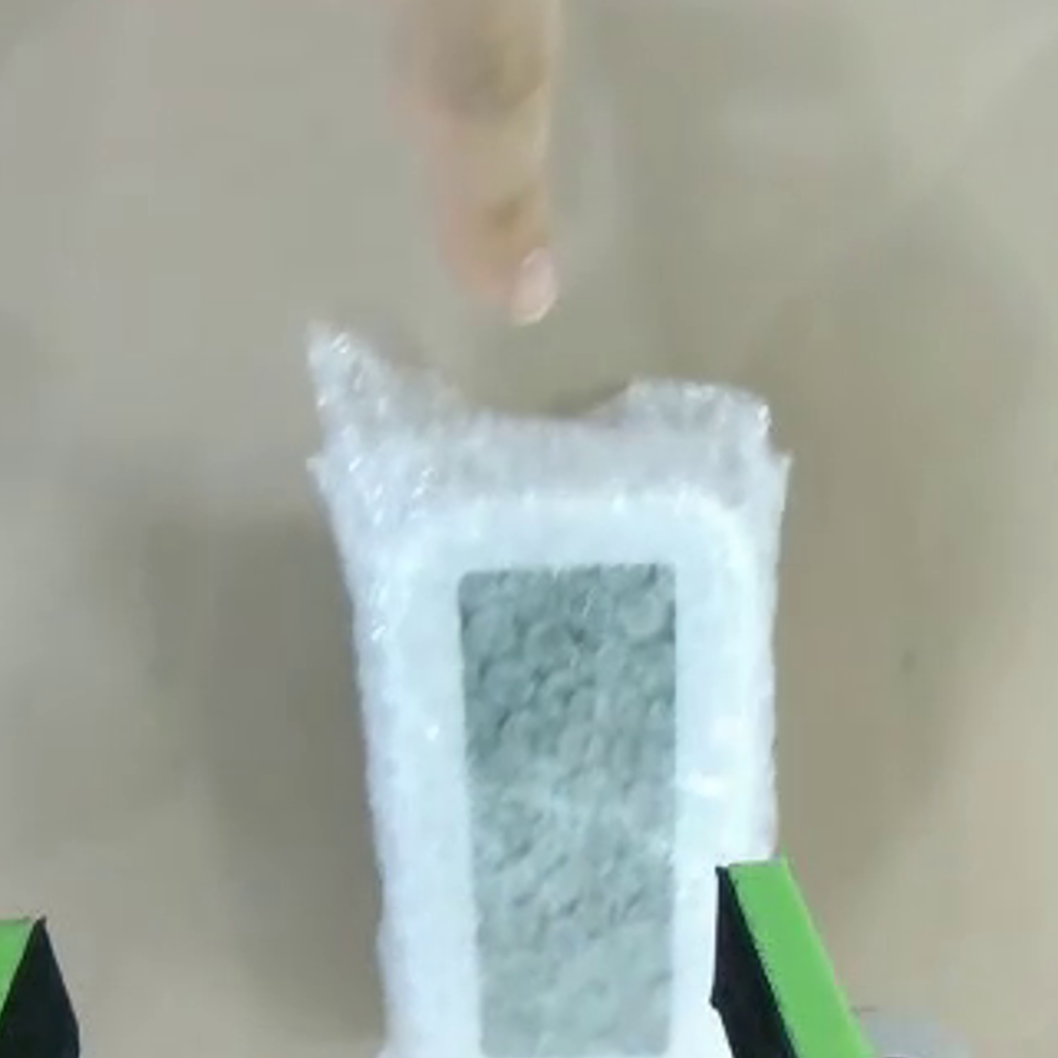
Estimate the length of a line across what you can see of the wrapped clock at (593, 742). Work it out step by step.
Actual size ≈ 7.9 cm
Edges: (366, 734), (771, 749)
Size in the image = sqrt((771 - 366)^2 + (749 - 734)^2) = 405 px
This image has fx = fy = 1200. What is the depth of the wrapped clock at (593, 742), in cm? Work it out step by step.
Distance = focal length * actual size / size in the image = 1200 * 7.9 / 405 = 23.4 cm
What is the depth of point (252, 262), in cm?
26.3
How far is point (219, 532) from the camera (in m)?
0.278
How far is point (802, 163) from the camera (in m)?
0.244
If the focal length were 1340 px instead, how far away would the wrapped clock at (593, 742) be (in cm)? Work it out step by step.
Distance = focal length * actual size / size in the image = 1340 * 7.9 / 405 = 26.1 cm
